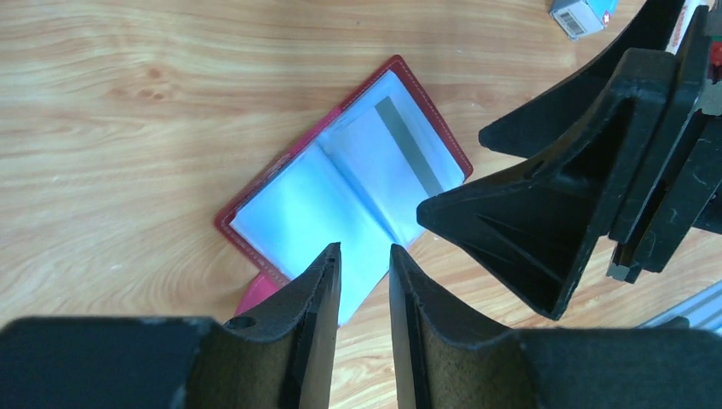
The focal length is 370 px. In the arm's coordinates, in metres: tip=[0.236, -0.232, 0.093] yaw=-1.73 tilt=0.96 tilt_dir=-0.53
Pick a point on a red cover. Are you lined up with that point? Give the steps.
Red cover: pixel (272, 280)
Where the gripper would land if lowered vertically: (305, 234)
Gap right in the picture ≈ -0.018 m
Gap up in the picture ≈ -0.027 m
Picture right, in the arm's axes = (cos(yaw), sin(yaw)) = (cos(-1.73), sin(-1.73)) = (-0.159, -0.987)
Picture up, in the arm's axes = (-sin(yaw), cos(yaw)) = (0.987, -0.159)
Move = gap right × picture right + gap up × picture up = -0.018 × (-0.159, -0.987) + (-0.027) × (0.987, -0.159) = (-0.024, 0.022) m
New position = tip + move = (0.236, -0.232) + (-0.024, 0.022) = (0.212, -0.210) m
Distance to move = √((-0.024)² + 0.022²) = 0.033 m
Lined up (within 0.02 m)? 0.033 ≥ 0.02, so no
